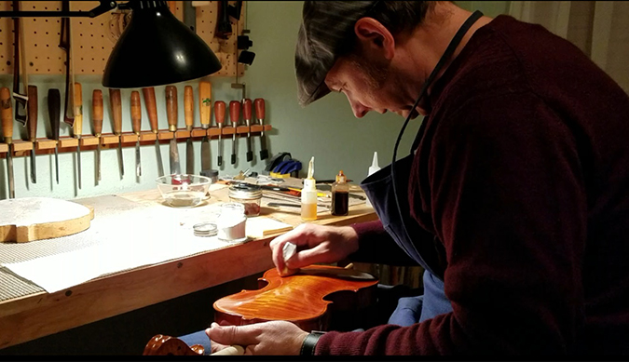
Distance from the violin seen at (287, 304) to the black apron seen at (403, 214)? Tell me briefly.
Around 0.9 ft, point to point.
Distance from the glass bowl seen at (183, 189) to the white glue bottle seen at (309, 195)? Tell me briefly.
Around 1.0 ft, point to point.
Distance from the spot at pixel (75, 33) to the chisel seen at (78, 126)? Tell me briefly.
Around 0.7 ft, point to point.
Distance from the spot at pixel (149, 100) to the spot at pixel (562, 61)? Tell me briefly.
Around 4.4 ft, point to point.
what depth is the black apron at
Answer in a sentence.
I'd estimate 4.1 ft.
